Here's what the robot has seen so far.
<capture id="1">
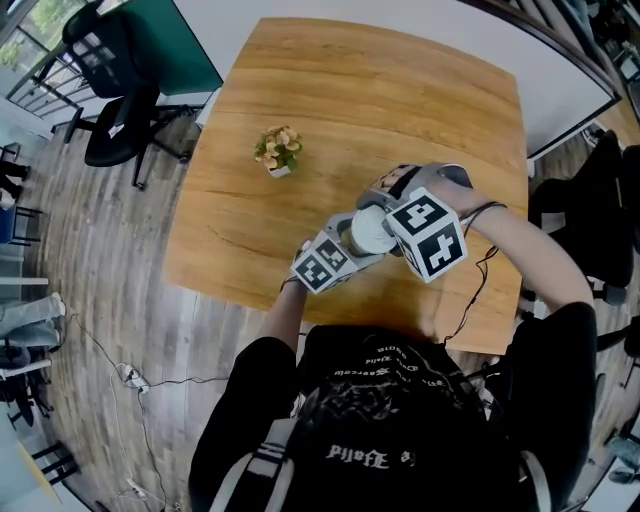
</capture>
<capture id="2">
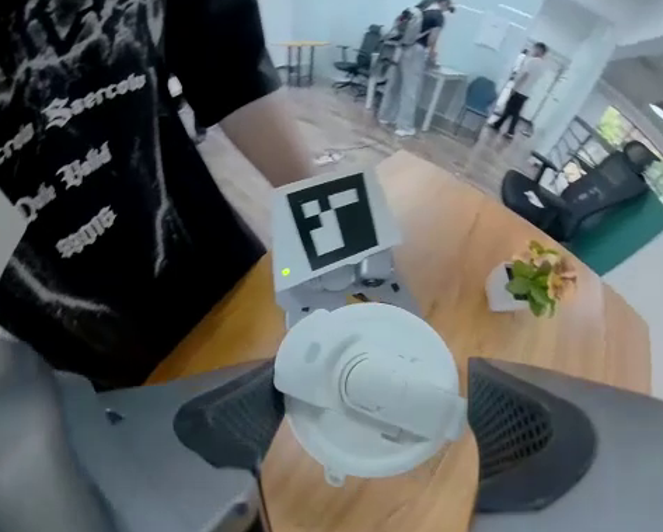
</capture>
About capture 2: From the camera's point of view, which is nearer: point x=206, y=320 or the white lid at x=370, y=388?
the white lid at x=370, y=388

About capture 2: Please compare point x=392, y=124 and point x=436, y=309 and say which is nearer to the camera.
point x=436, y=309

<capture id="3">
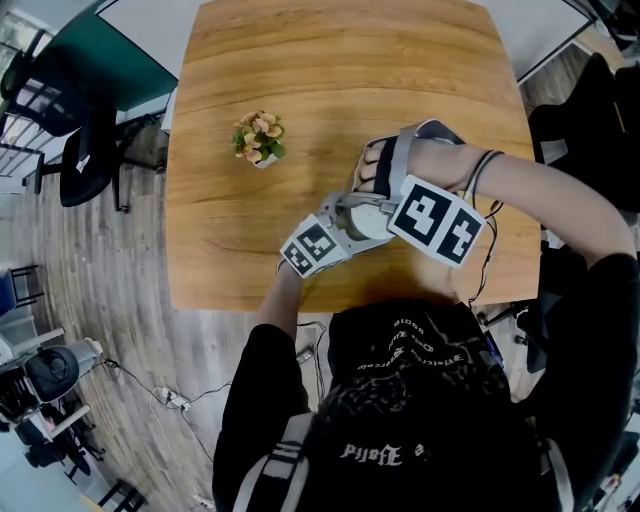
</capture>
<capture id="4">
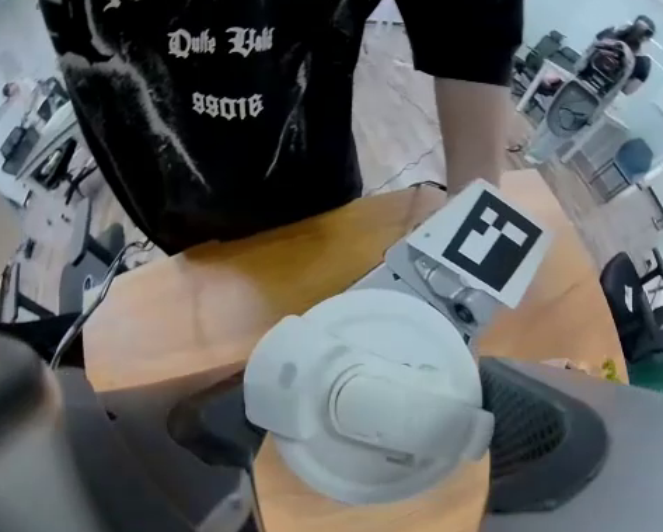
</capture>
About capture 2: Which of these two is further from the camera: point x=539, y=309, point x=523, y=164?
point x=523, y=164

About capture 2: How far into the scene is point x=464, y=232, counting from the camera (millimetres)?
roughly 371 mm

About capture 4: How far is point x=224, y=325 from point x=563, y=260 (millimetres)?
roughly 575 mm

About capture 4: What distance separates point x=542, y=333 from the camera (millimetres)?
roughly 221 mm

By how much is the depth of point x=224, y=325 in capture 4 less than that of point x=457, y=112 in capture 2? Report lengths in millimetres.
2080 mm

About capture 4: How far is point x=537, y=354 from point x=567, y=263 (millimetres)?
roughly 202 mm

